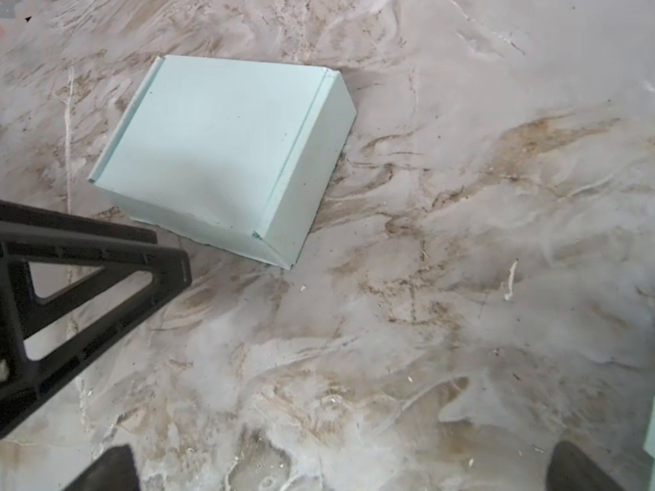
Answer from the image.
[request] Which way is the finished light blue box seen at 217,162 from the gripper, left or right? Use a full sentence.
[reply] With respect to the fingers, the finished light blue box seen at 217,162 is located on the left.
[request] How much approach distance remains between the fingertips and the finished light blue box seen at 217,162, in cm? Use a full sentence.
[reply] Counting only the direction the gripper points, the finished light blue box seen at 217,162 is ahead of the jaw tips by 18.1cm.
